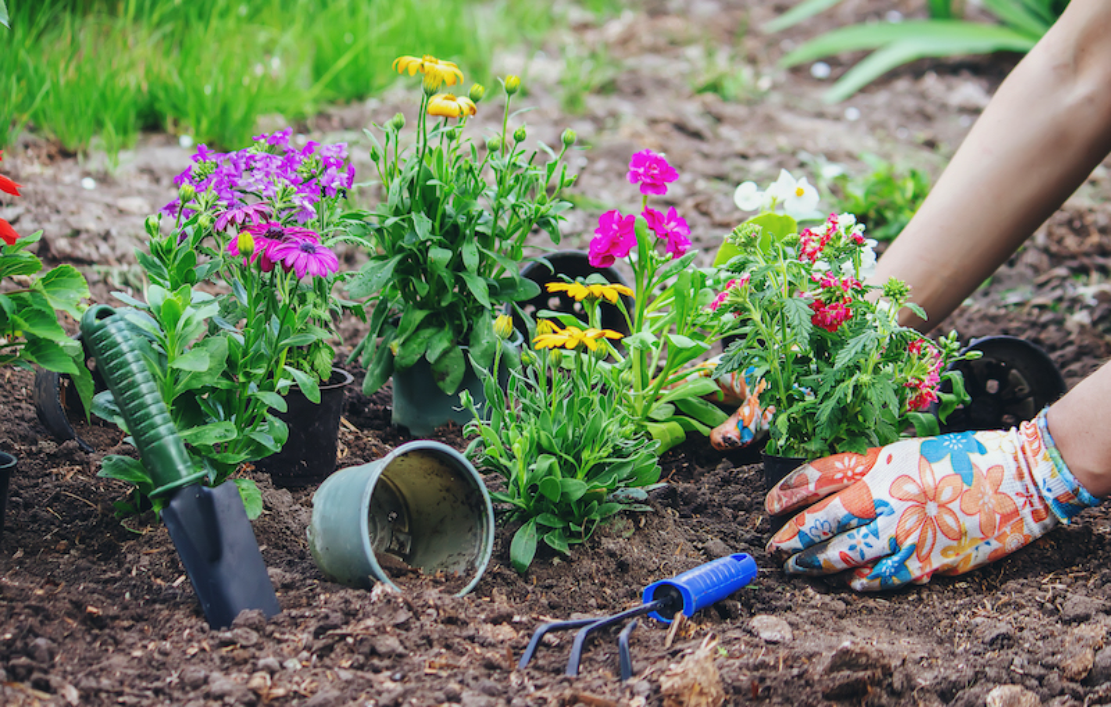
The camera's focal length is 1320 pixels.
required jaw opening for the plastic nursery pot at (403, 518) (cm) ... 11.8
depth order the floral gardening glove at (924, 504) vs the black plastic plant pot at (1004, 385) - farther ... black plastic plant pot
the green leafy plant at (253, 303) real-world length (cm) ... 25.3
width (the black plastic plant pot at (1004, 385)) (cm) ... 9.7
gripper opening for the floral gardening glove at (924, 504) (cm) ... 8.7
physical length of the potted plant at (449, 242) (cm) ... 25.4
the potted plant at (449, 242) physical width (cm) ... 14.3
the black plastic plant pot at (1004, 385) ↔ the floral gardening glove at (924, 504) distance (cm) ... 20.5
